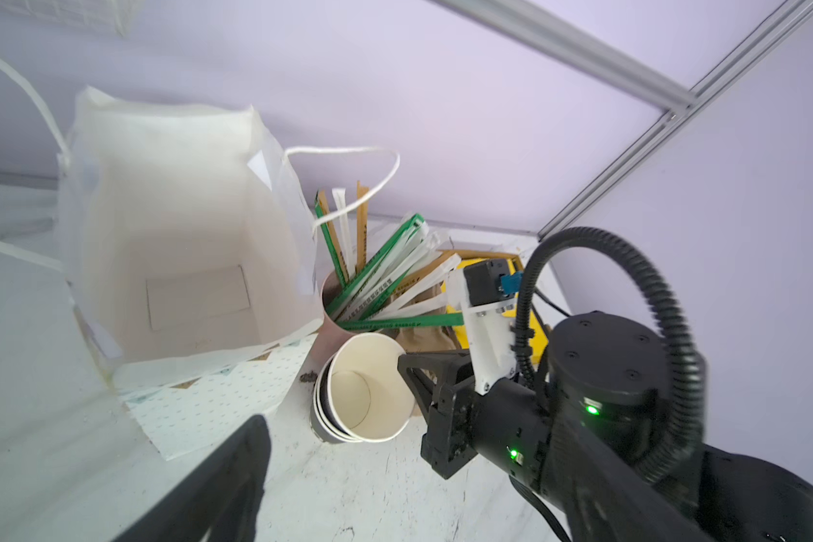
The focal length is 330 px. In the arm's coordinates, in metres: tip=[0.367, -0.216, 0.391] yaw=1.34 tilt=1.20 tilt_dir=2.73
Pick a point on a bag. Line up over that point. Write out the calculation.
Bag: pixel (170, 189)
Going straight down, the gripper lands at: (274, 515)
Offset right in the picture ≈ -0.175 m
Offset up in the picture ≈ 0.235 m
Picture right, in the arm's axes = (cos(yaw), sin(yaw)) = (cos(1.34), sin(1.34)) = (0.229, 0.973)
Picture up, in the arm's axes = (-sin(yaw), cos(yaw)) = (-0.973, 0.229)
Move = offset right × picture right + offset up × picture up = -0.175 × (0.229, 0.973) + 0.235 × (-0.973, 0.229) = (-0.269, -0.116) m
New position = tip + move = (0.367, -0.216) + (-0.269, -0.116) = (0.098, -0.332) m
Length of the move = √((-0.269)² + (-0.116)²) = 0.293 m
Lined up before moving (within 0.02 m)? 0.293 ≥ 0.02, so no
